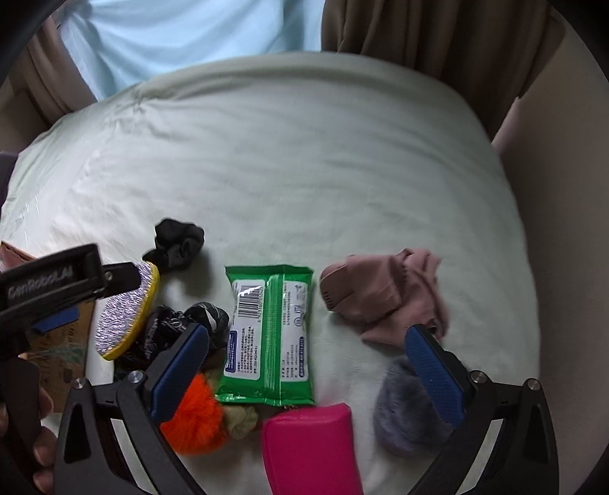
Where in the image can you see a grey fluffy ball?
(407, 415)

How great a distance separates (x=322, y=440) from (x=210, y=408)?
0.076m

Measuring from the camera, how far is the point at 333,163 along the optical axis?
0.842ft

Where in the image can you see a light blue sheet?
(190, 30)

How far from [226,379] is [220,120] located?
349 mm

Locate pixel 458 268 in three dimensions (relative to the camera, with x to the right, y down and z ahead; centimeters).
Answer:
(15.7, 1.1, 20.3)

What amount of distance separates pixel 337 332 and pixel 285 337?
0.143 feet

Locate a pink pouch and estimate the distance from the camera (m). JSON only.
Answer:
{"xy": [312, 449], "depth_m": 0.114}

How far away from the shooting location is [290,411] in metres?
0.143

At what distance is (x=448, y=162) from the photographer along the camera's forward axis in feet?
0.868

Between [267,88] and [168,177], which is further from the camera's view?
[267,88]

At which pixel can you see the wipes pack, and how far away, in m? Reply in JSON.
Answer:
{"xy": [270, 335], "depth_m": 0.166}

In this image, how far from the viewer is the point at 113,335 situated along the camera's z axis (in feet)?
0.401

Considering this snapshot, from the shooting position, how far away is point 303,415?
0.442 feet

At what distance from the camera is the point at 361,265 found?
151mm

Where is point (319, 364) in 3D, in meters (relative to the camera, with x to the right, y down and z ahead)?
(0.010, 0.085, 0.171)

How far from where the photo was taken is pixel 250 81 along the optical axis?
1.109 ft

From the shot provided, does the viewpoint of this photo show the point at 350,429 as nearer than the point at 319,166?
Yes

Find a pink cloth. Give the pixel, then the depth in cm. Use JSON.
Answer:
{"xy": [385, 293], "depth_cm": 14.7}

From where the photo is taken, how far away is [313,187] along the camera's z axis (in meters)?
0.243

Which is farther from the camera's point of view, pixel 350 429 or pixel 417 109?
pixel 417 109

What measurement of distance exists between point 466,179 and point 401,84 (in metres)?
0.230

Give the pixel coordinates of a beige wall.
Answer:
(563, 228)
